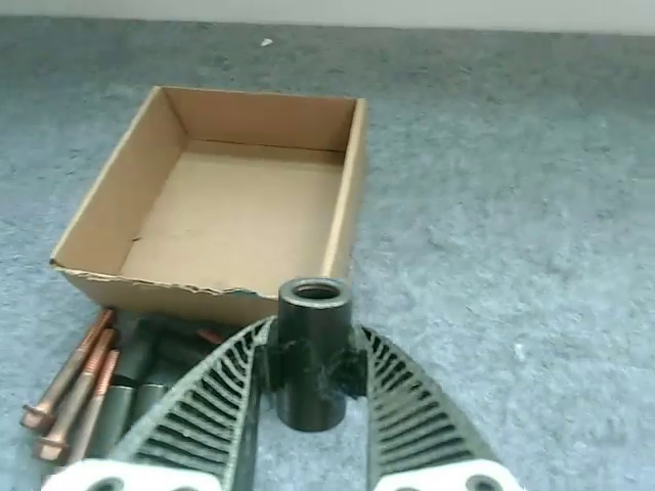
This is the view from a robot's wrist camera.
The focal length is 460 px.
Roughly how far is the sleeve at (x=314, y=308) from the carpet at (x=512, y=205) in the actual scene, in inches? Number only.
9
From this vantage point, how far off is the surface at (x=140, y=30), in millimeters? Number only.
468
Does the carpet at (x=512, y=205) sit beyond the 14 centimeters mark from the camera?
Yes
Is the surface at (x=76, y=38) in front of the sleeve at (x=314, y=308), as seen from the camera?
No
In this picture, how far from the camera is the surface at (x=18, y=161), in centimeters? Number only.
37
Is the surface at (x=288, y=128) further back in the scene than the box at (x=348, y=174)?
Yes
